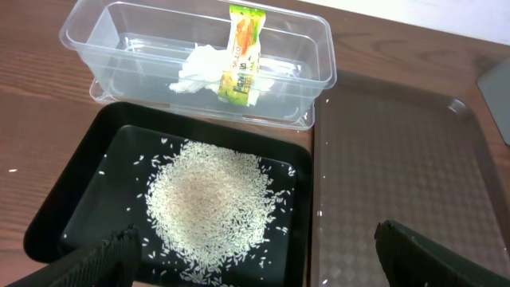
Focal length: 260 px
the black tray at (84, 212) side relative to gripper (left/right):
left
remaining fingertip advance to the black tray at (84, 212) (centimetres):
16
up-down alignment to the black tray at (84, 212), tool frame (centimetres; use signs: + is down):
13
